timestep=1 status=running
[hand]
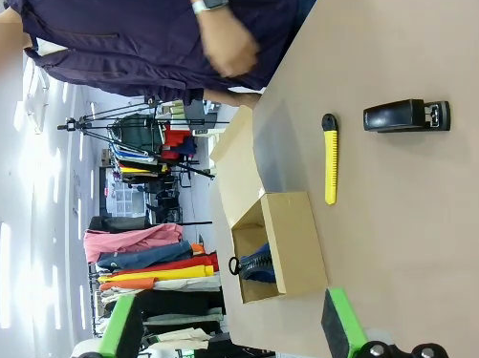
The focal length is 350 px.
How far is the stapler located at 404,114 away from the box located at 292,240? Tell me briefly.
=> Straight line: 0.32 m.
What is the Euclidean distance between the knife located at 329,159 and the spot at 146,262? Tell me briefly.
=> Just about 1.80 m.
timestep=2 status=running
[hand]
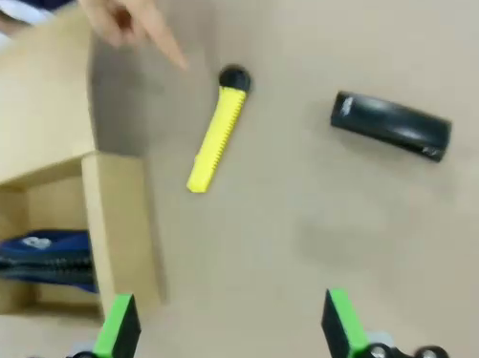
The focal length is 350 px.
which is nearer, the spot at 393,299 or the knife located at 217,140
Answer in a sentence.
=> The spot at 393,299 is the nearer one.
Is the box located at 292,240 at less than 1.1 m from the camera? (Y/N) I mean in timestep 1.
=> Y.
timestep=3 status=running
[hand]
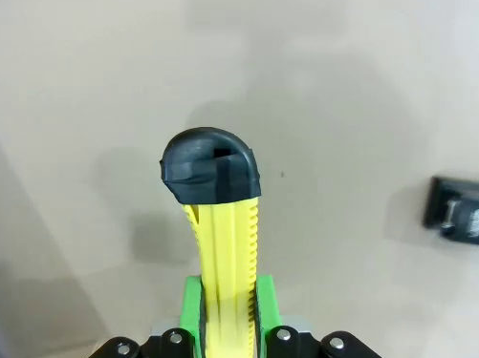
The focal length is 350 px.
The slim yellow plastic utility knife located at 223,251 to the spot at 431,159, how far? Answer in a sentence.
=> My estimate is 0.14 m.
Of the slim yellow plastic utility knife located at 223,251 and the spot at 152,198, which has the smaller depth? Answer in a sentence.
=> It's the slim yellow plastic utility knife located at 223,251.
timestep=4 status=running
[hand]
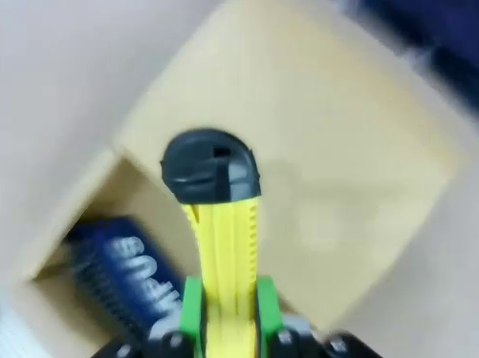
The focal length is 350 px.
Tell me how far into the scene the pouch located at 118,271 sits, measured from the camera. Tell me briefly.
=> Roughly 0.29 m from the viewpoint.
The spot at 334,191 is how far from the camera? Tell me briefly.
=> Approximately 0.27 m.
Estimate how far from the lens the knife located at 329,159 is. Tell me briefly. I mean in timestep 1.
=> About 0.54 m.
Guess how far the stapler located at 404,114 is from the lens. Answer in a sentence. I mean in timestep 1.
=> That's 0.33 m.
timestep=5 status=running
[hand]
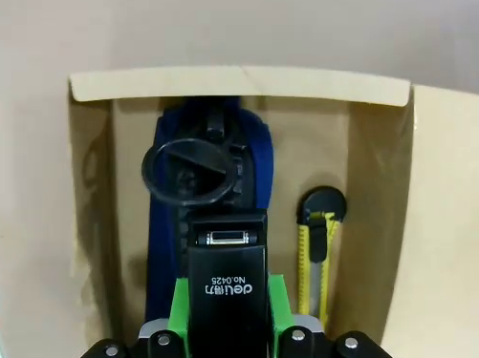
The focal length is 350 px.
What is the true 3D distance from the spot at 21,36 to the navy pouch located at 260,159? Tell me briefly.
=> Somewhere around 0.21 m.
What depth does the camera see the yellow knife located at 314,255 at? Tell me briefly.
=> Close to 0.26 m.
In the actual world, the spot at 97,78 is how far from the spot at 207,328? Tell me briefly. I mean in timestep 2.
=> ~0.36 m
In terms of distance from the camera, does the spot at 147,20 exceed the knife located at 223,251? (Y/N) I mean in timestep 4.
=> Y.
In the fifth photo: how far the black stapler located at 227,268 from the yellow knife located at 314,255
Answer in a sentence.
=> My estimate is 0.16 m.
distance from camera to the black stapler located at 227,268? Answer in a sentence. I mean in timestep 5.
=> The black stapler located at 227,268 sits about 0.11 m away.
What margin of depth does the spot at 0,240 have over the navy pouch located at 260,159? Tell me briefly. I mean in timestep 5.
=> Looks like 0.07 m.
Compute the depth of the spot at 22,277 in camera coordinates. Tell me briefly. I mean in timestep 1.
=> 3.44 m from the camera.
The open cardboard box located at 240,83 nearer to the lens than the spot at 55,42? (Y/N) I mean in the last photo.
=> Y.
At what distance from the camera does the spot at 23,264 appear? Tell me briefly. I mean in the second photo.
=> 0.34 m, roughly.
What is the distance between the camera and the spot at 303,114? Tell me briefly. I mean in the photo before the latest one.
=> Depth: 0.27 m.
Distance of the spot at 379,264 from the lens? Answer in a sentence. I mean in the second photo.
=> The camera is 0.32 m from the spot at 379,264.
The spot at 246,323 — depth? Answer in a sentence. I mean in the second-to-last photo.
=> It's about 0.14 m away.
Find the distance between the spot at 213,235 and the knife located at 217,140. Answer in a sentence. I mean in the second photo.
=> I'd say 0.10 m.
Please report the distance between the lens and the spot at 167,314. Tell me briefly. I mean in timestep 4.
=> 0.29 m or so.
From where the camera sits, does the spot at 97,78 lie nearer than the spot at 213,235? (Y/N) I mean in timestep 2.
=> N.
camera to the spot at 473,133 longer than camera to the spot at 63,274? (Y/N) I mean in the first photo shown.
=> N.
